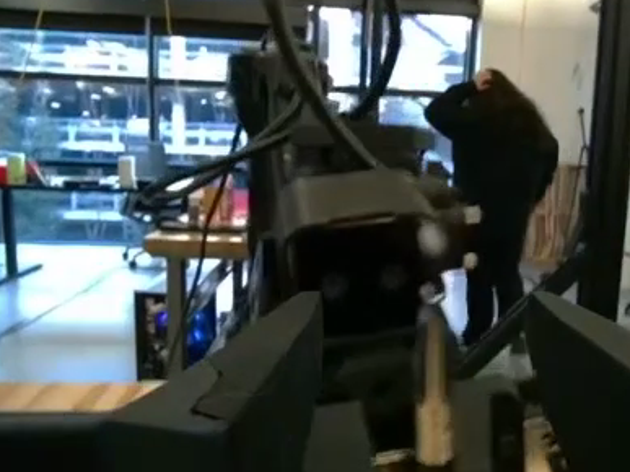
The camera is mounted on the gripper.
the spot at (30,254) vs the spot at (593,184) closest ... spot at (593,184)
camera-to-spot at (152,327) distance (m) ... 2.45
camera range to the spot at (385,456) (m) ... 0.16
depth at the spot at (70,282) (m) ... 4.25
